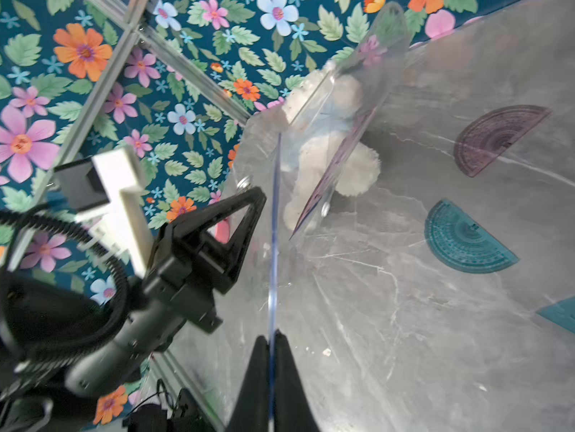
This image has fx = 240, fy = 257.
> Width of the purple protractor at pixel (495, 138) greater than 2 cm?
yes
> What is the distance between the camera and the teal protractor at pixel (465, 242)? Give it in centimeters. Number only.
29.0
